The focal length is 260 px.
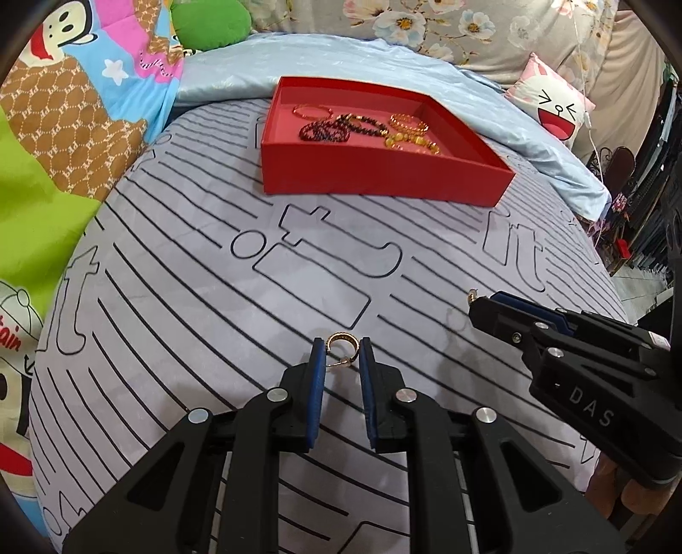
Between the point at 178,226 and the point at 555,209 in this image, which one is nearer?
the point at 178,226

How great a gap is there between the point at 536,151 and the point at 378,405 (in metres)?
0.624

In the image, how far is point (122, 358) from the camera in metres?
0.113

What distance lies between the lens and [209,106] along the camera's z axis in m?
0.314

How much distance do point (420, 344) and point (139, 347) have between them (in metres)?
0.175

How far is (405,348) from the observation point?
150mm

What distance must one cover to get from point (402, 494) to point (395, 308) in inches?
4.50

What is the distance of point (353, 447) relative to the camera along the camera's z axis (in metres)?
0.114

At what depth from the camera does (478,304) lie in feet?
0.438

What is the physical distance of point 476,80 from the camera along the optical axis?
0.803 meters

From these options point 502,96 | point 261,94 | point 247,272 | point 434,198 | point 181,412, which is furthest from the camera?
point 502,96

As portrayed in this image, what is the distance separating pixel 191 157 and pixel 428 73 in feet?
2.474

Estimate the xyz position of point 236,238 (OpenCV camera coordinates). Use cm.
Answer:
(-7.5, -2.8, 17.6)

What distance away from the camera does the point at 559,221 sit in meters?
0.278

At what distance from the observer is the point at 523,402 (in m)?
0.136

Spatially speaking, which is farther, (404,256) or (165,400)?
(404,256)

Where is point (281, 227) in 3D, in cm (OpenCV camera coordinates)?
(-4.4, -3.6, 18.8)
